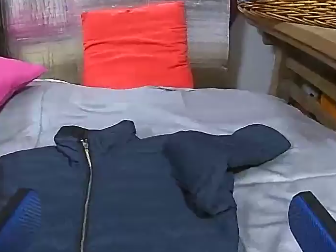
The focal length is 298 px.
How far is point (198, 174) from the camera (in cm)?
50.5
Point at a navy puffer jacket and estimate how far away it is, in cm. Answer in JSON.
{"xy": [137, 245], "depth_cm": 40.5}
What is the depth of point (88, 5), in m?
1.135
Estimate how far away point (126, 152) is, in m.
0.608
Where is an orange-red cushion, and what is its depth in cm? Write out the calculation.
Position in the image: (135, 45)
Edge pixels: (83, 46), (187, 44)
Size in the image = sqrt((187 - 83)^2 + (46 - 44)^2) = 104 px
Physical size: about 39.8 cm
Distance = focal length * physical size / size in the image = 298 * 39.8 / 104 = 114.0 cm
